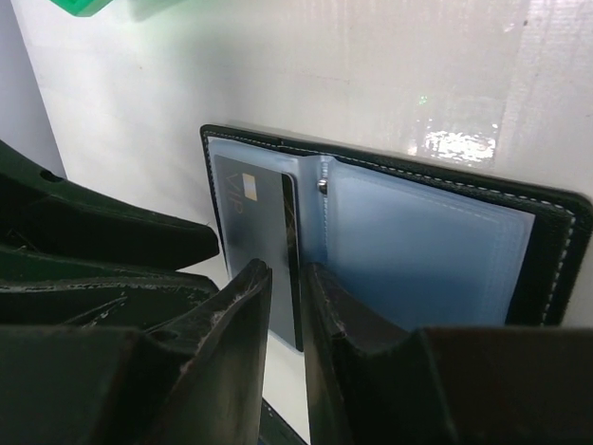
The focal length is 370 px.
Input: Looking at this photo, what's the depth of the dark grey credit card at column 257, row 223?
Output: 16.4cm
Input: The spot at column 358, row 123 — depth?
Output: 12.1cm
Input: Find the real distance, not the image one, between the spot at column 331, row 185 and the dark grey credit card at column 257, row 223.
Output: 4.6cm
